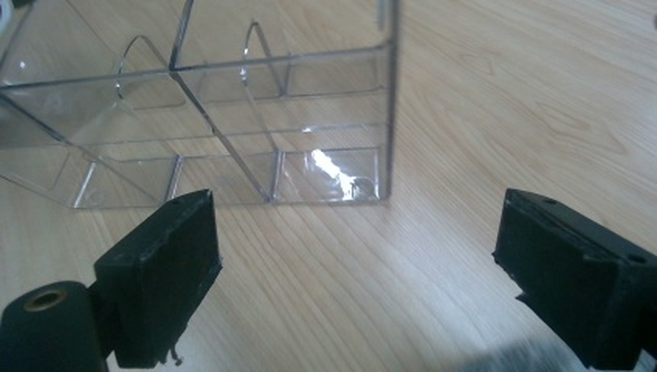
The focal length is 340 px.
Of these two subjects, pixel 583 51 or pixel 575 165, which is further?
pixel 583 51

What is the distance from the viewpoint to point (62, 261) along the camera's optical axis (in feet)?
0.774

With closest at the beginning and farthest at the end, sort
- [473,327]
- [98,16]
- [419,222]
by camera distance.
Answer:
[473,327] < [419,222] < [98,16]

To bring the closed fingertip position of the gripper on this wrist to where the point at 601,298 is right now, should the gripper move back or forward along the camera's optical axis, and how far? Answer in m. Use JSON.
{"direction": "back", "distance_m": 0.050}

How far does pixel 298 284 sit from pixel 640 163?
8.78 inches

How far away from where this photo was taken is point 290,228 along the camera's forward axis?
0.724 feet

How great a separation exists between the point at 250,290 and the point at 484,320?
133 mm

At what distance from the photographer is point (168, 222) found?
0.245 feet

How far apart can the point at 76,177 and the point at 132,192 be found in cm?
5.9

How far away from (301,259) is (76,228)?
0.572 ft

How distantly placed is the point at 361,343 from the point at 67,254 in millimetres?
214

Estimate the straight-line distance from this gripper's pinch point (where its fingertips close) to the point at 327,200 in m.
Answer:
0.115

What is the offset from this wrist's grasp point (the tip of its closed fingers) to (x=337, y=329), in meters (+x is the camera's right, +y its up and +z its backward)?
(-0.004, -0.074, -0.075)

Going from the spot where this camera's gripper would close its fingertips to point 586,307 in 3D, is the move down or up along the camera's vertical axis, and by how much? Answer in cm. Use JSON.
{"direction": "down", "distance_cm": 1.7}

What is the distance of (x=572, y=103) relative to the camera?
234 millimetres

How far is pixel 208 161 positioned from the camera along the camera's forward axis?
0.258 meters

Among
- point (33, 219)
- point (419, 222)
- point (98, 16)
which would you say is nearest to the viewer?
point (419, 222)

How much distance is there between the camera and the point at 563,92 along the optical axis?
239 millimetres

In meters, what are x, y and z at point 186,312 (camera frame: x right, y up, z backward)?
(-0.032, -0.029, -0.077)

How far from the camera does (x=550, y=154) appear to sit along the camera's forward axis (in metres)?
0.218

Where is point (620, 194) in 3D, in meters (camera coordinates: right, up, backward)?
(0.174, -0.005, -0.199)

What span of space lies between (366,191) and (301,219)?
0.154ft

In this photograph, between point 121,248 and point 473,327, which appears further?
point 473,327

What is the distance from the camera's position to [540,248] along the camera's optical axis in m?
0.076

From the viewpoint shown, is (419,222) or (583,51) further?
(583,51)

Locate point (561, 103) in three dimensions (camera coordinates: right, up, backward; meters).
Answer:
(0.165, 0.058, -0.236)

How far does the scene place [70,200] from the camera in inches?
10.26
